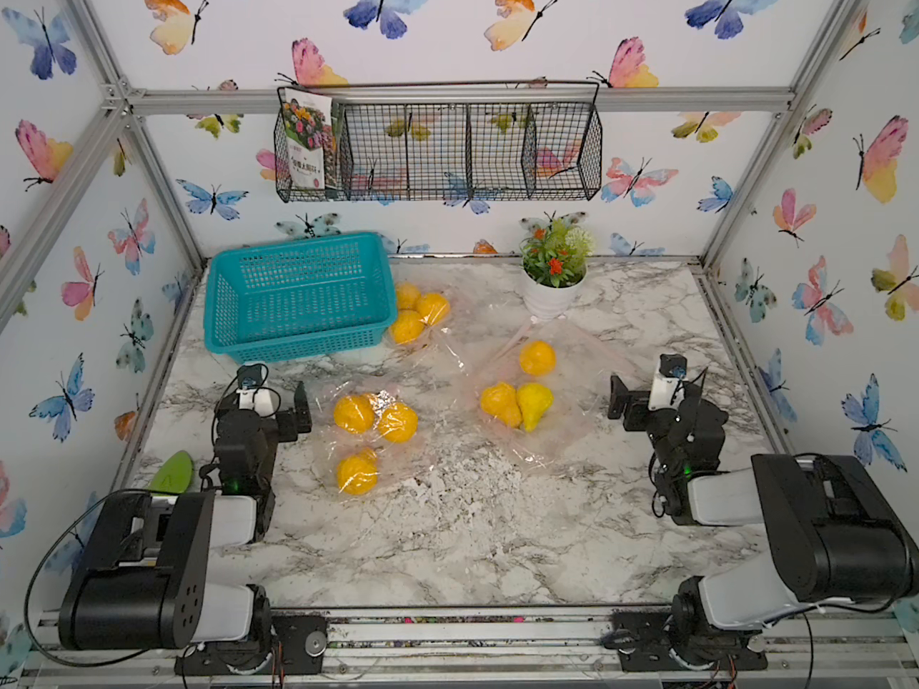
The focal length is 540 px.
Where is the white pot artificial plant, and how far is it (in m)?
(555, 264), 1.014 m
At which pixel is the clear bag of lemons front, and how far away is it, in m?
(369, 433), 0.904 m
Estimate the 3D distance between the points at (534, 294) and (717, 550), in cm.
52.5
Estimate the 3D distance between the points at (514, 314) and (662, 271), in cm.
36.9
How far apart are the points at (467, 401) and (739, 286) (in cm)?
67.1
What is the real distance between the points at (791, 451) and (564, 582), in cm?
52.2
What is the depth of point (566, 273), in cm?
102.1
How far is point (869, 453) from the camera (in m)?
0.82
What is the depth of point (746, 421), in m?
0.98
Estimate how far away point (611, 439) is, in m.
0.95
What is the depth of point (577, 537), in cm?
85.0
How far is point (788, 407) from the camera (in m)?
1.01
